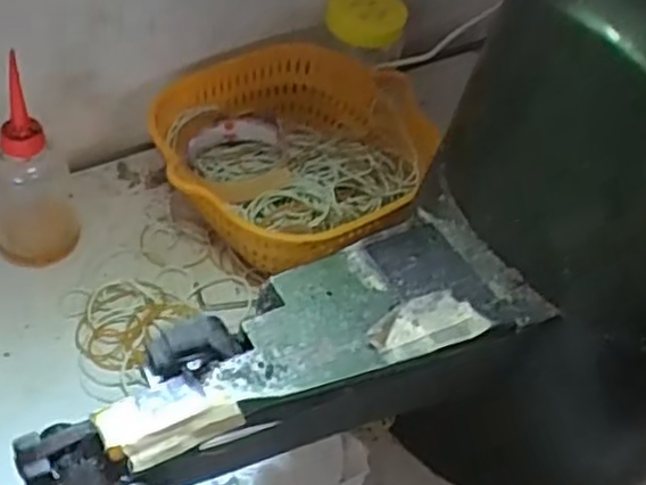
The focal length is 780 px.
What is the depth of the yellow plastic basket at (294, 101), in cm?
64.3
